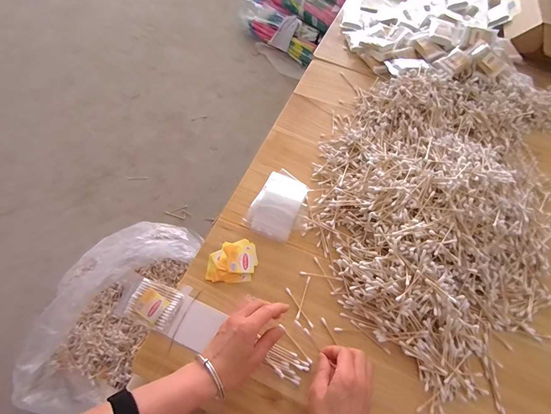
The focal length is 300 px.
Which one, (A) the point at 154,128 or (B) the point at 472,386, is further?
(A) the point at 154,128

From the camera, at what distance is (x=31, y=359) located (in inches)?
28.19

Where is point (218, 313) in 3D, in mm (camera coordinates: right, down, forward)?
(-87, 162, 461)

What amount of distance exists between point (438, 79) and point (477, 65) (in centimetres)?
11.9

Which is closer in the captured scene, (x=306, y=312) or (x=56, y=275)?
(x=306, y=312)

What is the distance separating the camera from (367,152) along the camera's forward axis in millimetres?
576

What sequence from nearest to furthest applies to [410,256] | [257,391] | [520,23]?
[257,391] → [410,256] → [520,23]

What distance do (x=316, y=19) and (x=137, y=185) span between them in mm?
1099

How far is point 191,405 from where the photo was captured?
321 mm

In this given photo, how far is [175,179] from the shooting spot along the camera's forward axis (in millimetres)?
1134

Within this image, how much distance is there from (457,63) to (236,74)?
995mm

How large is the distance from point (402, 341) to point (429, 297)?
2.85 inches

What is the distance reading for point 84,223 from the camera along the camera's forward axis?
1.018 m

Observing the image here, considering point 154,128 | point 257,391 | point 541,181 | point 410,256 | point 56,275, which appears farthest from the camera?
point 154,128

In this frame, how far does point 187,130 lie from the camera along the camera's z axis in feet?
4.179

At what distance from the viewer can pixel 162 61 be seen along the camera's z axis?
1.338 m

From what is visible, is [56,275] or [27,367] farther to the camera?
[56,275]

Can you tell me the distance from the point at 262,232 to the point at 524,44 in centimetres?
83.2

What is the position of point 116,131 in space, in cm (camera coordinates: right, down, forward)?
(-60.8, -29.1, 116.6)

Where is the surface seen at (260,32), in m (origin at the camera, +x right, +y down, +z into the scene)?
(-0.074, -0.857, 1.489)

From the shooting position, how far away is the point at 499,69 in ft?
2.098

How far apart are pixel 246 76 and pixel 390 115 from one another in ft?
3.217

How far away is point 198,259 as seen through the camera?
48.8cm
